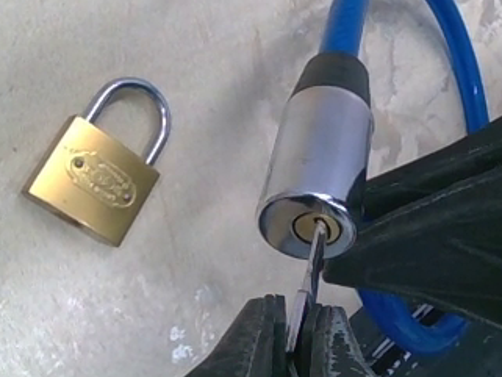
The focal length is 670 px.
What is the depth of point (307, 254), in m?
0.163
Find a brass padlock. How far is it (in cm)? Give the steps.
Position in the image: (93, 183)
Endpoints: (65, 126), (157, 179)
Apparent span = √((157 − 65)² + (179 − 126)²) = 106 px
Real span ≈ 3.6 cm
Depth = focal length × real span ÷ apparent span = 670 × 3.6 ÷ 106 = 22.8 cm
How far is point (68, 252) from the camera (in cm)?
23.2
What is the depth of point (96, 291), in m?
0.239
